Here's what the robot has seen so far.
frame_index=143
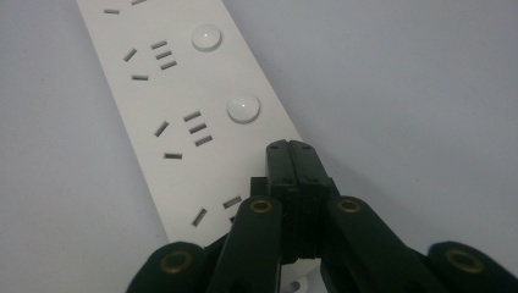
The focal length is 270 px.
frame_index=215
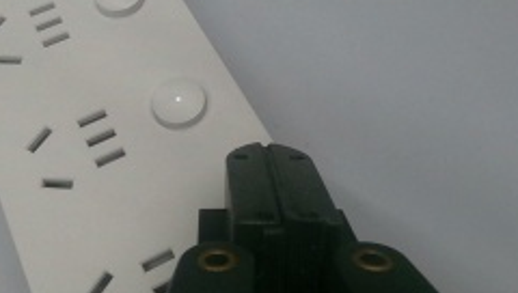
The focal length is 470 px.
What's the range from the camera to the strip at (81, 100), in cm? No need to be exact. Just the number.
12
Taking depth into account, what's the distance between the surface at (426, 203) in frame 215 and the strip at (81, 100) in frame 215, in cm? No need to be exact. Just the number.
11
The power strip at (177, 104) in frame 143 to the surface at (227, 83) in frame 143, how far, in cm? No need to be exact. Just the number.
2
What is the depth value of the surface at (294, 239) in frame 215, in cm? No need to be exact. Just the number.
7
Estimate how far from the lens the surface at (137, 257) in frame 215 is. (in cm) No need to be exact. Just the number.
10
